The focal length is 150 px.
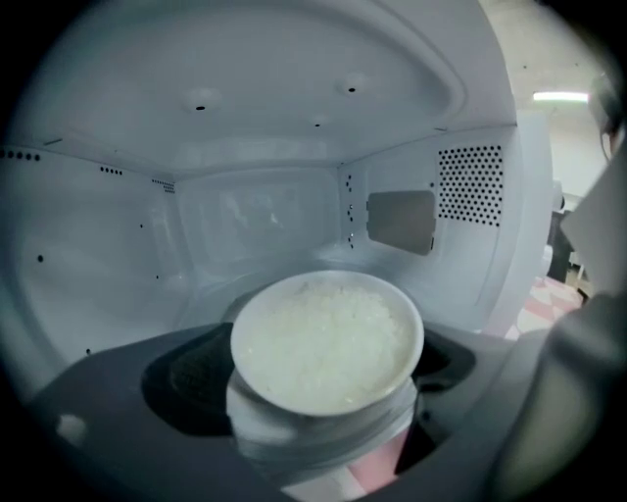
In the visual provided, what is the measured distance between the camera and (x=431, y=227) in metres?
0.124

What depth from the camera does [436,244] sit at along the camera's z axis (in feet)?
0.399

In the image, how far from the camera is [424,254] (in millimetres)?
136

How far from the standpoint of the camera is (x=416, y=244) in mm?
143

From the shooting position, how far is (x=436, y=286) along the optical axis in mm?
125

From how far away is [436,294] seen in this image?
125mm

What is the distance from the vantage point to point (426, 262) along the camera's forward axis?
0.135 metres
